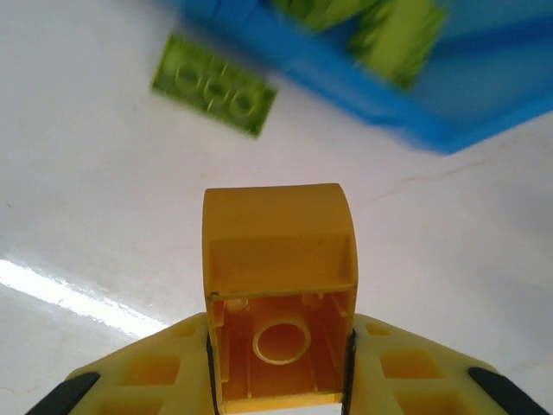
Q: is the lime green brick at <193, 77> thinner than 1 centimetre across
True or false?
A: false
Q: Sanity check: how long is the lime green brick at <193, 77> really?
A: close to 6.2 centimetres
Q: Estimate the distance from the camera to the lime green brick at <193, 77>.
A: I'd estimate 17.8 centimetres.
Q: How much distance separates the camera from the blue tray?
A: Close to 18.2 centimetres.
